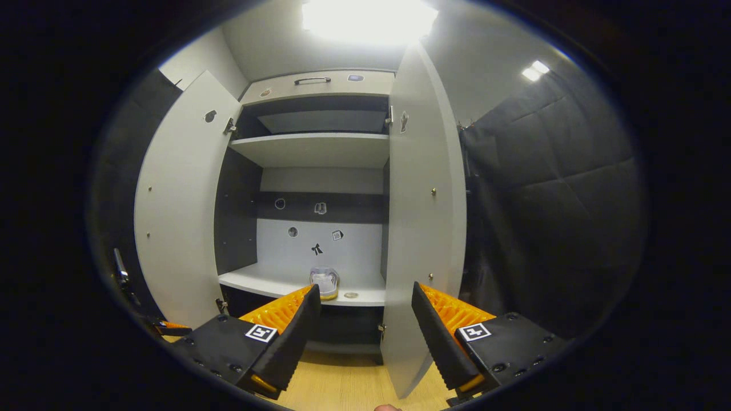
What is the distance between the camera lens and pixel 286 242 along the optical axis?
2.086ft

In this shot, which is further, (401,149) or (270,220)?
(270,220)

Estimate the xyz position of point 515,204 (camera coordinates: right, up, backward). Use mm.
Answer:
(698, 27, -642)

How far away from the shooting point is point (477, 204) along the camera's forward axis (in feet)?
3.128

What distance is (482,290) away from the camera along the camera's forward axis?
2.691 feet

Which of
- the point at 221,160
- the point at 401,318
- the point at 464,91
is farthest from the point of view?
the point at 464,91

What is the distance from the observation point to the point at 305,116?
1.667 ft

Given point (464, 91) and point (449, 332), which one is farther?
point (464, 91)

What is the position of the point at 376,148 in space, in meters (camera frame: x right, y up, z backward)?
(0.030, 0.193, -0.478)

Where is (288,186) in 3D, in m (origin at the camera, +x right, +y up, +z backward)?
(-0.299, 0.102, -0.656)

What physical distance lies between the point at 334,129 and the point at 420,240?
22.21 inches

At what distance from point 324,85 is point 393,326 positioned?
703 mm

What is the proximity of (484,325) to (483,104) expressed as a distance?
1.379 meters

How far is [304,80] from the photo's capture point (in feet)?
1.329

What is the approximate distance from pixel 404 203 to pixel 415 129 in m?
0.134

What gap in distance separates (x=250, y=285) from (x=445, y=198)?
504 millimetres

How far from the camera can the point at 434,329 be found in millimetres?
81

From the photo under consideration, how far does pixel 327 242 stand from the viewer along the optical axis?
647 millimetres

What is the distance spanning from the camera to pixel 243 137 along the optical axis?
443 millimetres

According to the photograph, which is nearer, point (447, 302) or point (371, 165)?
point (447, 302)

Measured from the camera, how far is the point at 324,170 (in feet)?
2.199

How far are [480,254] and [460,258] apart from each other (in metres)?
1.009

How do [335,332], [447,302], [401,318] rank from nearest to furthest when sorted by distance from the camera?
[447,302] < [401,318] < [335,332]
